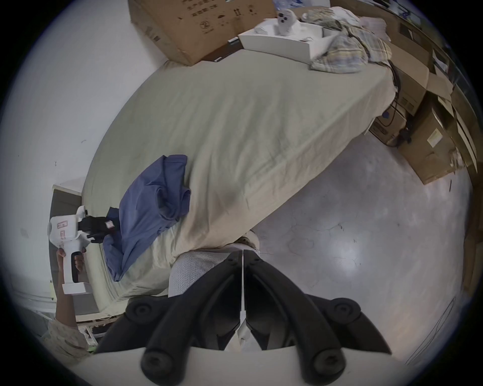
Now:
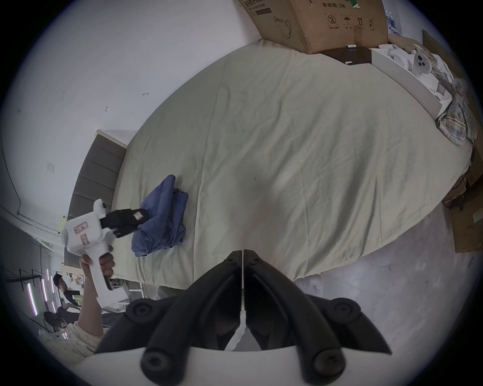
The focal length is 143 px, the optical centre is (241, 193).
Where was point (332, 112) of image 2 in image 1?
[187, 115]
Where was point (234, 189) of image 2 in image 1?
hidden
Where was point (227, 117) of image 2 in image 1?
[130, 149]
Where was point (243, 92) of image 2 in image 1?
[140, 123]
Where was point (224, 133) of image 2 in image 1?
[128, 162]
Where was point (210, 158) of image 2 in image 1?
[122, 185]
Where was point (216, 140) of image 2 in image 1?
[125, 170]
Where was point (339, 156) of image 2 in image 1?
[185, 150]
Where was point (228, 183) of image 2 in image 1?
hidden
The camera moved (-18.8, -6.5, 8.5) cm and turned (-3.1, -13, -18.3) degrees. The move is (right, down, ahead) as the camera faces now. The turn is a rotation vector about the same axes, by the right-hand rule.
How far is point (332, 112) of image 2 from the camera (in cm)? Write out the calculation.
Match in image 1: (187, 115)
Lens distortion: too large to triangulate
Depth by eye ≈ 23.1 cm
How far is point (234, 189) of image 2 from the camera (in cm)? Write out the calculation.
Match in image 1: hidden, so can't triangulate
Depth by eye ≈ 28.4 cm
